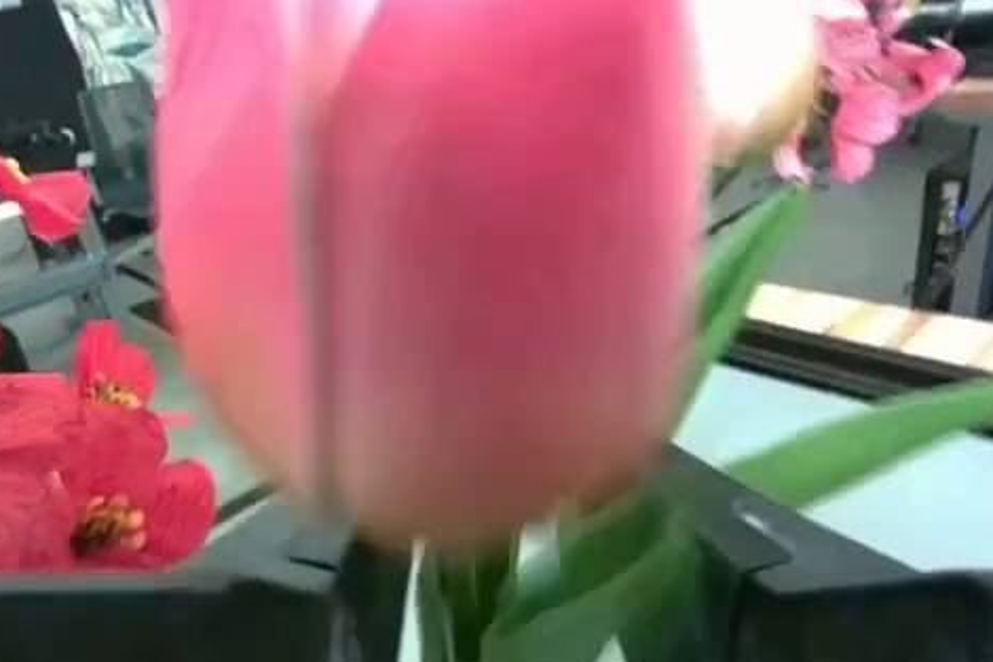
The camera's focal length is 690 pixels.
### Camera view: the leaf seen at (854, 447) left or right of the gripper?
right

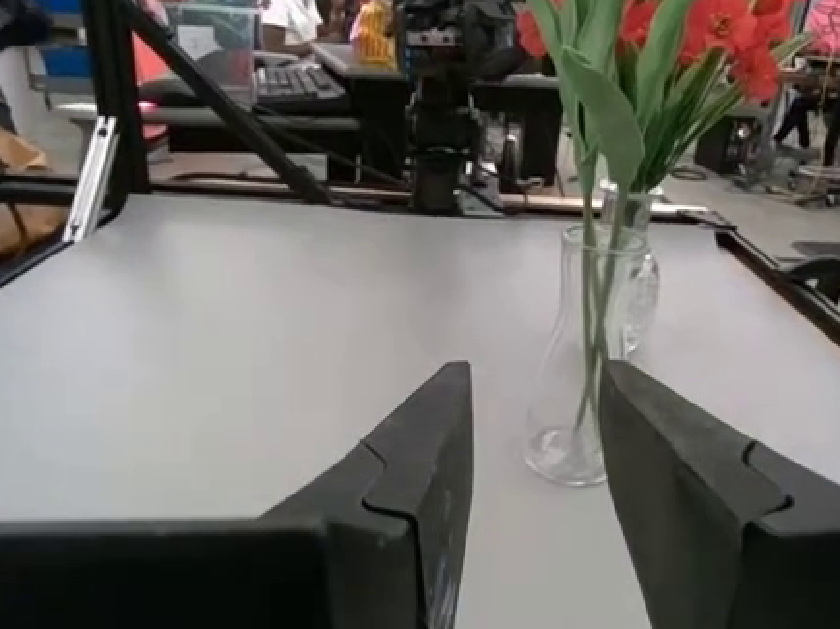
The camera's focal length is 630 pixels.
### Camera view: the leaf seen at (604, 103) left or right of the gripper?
right

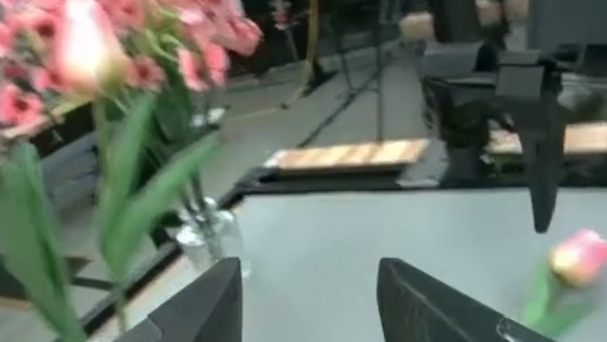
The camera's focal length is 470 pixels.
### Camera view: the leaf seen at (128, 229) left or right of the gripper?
left

